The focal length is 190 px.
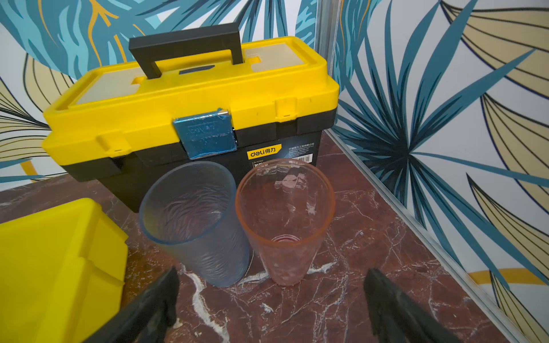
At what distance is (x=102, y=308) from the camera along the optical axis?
206 millimetres

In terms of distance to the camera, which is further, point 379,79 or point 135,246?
point 379,79

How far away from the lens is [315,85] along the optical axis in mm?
245

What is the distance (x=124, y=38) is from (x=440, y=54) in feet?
1.599

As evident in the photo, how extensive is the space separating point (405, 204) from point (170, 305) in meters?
0.399

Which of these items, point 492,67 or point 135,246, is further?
point 135,246

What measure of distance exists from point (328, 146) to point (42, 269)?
0.496 metres

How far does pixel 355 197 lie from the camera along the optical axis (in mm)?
321

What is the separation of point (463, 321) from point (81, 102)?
484 mm

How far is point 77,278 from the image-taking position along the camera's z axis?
173mm

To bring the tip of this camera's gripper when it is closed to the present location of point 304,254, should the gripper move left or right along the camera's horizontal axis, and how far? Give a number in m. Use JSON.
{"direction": "right", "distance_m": 0.030}

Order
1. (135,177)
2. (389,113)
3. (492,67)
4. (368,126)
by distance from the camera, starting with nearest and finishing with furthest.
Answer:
(492,67), (135,177), (389,113), (368,126)

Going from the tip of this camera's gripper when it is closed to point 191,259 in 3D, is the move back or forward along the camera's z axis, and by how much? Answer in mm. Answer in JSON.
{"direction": "forward", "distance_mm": 72}

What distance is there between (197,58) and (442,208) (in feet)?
1.388

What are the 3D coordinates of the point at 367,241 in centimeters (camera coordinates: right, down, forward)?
(13.8, 9.7, 27.3)

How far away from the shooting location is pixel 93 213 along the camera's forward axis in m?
0.224

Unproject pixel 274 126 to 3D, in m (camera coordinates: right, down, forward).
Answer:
(0.006, -0.051, 0.257)

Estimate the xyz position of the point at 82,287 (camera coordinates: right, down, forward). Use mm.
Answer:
(-169, 102, 174)

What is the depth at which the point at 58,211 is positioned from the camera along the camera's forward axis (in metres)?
0.226

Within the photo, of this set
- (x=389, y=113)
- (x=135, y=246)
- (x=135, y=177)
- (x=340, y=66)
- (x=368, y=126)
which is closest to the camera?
(x=135, y=177)

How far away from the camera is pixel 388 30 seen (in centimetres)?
29.7

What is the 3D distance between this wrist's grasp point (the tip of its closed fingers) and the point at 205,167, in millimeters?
133

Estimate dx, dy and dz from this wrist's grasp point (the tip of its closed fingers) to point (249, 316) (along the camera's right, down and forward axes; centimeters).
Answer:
(-2.3, 11.2, 13.2)

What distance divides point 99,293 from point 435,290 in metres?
0.378

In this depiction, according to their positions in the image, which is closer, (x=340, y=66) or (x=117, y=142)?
(x=117, y=142)

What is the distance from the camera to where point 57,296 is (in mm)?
164

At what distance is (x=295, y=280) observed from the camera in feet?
0.745
